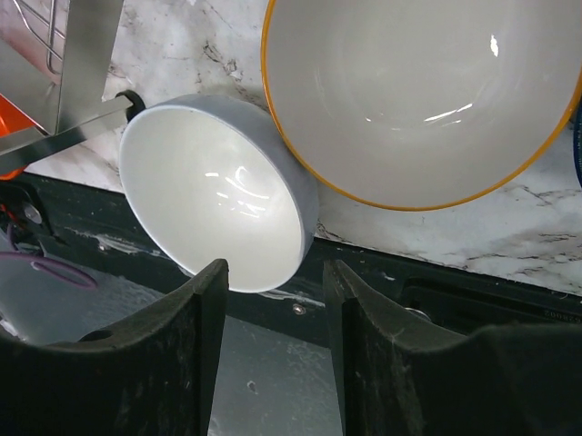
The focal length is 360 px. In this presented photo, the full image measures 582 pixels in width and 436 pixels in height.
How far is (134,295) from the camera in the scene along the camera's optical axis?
1.436 feet

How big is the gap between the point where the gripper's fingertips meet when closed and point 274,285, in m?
0.06

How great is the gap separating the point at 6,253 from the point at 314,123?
582 millimetres

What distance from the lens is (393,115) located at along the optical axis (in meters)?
0.17

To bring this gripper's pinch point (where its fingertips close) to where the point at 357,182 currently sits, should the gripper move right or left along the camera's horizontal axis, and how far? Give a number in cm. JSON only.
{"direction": "right", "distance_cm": 3.6}

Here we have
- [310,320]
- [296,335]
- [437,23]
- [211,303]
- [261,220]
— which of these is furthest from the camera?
[296,335]

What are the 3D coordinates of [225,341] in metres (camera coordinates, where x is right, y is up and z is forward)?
(-0.076, -0.139, 0.406)

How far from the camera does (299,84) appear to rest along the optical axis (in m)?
0.16

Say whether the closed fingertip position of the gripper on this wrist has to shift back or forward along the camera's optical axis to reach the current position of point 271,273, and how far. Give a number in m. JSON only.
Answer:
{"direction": "forward", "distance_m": 0.060}

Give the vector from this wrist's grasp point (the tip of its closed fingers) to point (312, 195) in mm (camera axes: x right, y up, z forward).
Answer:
(17, 30, 32)

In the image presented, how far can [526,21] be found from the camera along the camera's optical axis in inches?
5.12

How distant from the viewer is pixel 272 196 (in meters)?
0.25

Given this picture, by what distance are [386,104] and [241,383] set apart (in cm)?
40.3

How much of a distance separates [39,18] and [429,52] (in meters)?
0.26

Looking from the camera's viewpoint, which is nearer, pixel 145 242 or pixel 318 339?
pixel 318 339

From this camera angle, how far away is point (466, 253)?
215 mm

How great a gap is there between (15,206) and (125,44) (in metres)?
0.32

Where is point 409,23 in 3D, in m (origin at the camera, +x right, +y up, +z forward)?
(0.050, 0.084, 0.151)

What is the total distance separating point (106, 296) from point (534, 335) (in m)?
0.53

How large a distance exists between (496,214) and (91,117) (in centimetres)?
24.2

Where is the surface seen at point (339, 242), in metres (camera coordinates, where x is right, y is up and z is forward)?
(0.033, -0.017, 0.254)

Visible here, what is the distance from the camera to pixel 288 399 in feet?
1.39

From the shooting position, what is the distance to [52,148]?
0.21m

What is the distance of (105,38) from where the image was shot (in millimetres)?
173

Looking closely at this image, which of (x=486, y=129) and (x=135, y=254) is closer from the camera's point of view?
(x=486, y=129)

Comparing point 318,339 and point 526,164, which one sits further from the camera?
point 318,339

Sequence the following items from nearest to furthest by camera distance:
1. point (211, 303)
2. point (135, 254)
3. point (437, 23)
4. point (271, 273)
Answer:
point (211, 303) < point (437, 23) < point (271, 273) < point (135, 254)
